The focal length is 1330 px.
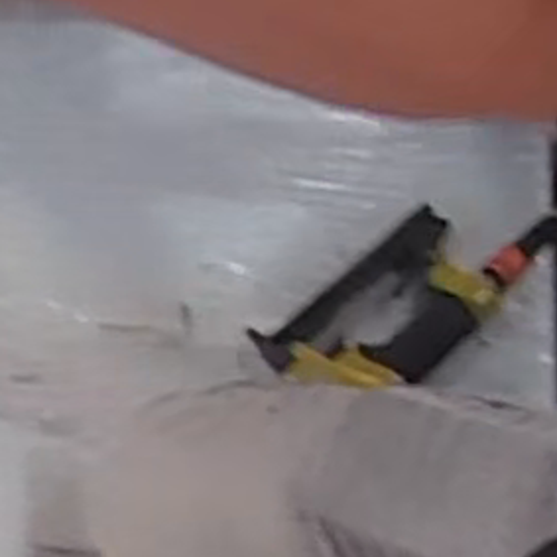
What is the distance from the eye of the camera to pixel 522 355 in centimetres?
100.2

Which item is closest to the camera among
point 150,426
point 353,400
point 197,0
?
point 197,0

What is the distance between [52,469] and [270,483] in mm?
254

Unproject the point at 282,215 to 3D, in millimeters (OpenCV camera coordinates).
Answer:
(3, -50, 1066)

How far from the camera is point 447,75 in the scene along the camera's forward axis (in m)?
0.440

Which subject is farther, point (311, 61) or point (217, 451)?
point (217, 451)

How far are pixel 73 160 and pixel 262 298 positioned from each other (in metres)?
0.196

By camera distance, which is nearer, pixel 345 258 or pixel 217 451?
pixel 217 451

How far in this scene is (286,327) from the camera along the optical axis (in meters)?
0.998

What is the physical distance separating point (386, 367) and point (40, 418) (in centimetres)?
25.4

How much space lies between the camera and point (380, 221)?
1.063 meters

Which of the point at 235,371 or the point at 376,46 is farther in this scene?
the point at 235,371

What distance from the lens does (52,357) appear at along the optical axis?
99.5 cm

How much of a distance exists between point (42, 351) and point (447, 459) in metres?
0.399

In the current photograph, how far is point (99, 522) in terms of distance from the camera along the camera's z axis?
36.69 inches

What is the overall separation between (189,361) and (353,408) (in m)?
0.260

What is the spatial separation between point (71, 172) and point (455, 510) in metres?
0.504

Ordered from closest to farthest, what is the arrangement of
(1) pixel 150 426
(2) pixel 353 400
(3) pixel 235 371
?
(2) pixel 353 400, (1) pixel 150 426, (3) pixel 235 371

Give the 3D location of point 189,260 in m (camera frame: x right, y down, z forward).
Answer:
(-0.068, -0.013, 1.035)

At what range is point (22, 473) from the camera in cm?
95.1

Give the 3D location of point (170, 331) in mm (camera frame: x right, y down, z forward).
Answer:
(-81, 40, 1004)

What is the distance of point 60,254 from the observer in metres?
1.035

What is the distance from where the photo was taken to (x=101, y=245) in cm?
103.8
